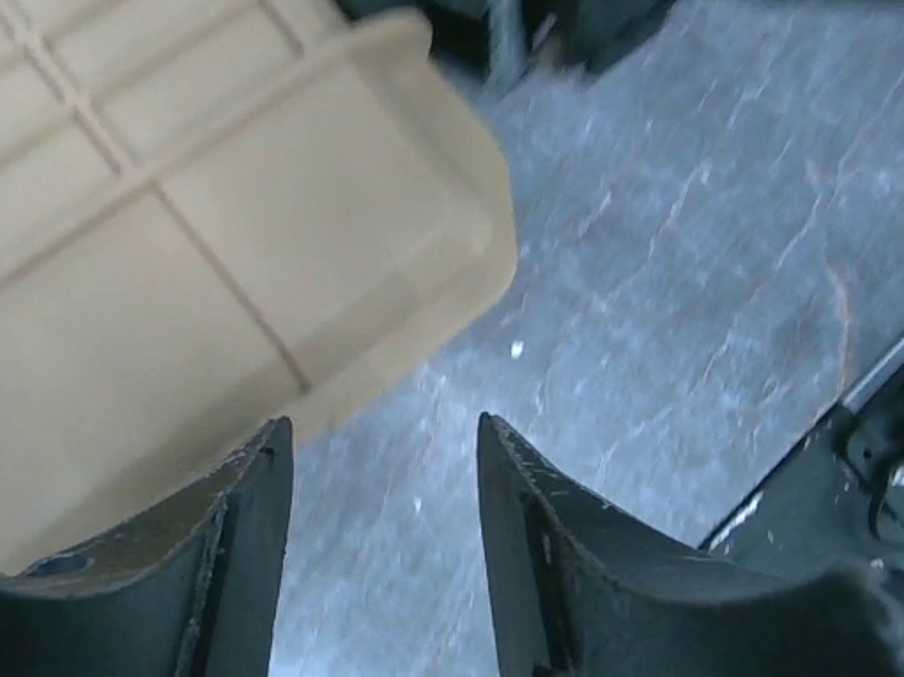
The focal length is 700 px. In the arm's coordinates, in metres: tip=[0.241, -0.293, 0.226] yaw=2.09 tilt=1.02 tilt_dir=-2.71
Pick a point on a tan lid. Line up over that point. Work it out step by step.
Tan lid: at (117, 221)
Going straight down, the gripper lands at: (324, 446)
Error right in the image ~ -0.055 m
Error up in the image ~ 0.043 m
Image right, in the arm's axes = (cos(yaw), sin(yaw)) = (cos(2.09), sin(2.09)) = (-0.496, 0.868)
Image up, in the arm's axes = (-sin(yaw), cos(yaw)) = (-0.868, -0.496)
Move = error right * image right + error up * image up = -0.055 * (-0.496, 0.868) + 0.043 * (-0.868, -0.496) = (-0.010, -0.069) m
Target = tip + move = (0.241, -0.293) + (-0.010, -0.069) = (0.231, -0.362) m
Distance to move = sqrt((-0.010)**2 + (-0.069)**2) = 0.070 m
Already lined up (within 0.02 m)? 0.070 >= 0.02, so no
